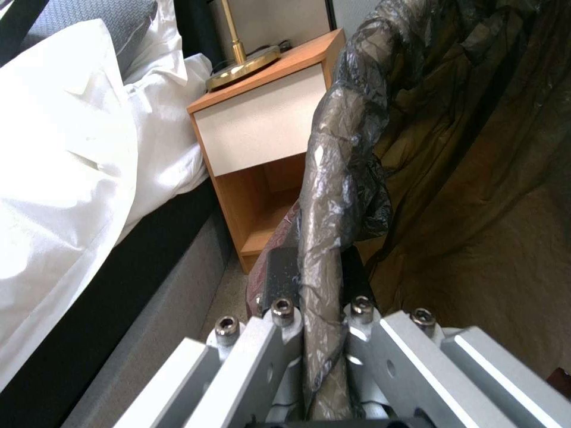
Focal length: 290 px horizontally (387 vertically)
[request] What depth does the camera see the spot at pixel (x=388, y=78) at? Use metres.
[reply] 0.14 m
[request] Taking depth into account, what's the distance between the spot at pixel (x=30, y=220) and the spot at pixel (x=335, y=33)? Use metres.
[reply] 0.74 m
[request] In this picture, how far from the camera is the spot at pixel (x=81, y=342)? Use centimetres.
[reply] 55 cm
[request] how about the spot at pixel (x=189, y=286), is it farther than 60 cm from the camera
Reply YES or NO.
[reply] YES
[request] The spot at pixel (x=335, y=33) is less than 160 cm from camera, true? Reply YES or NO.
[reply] YES
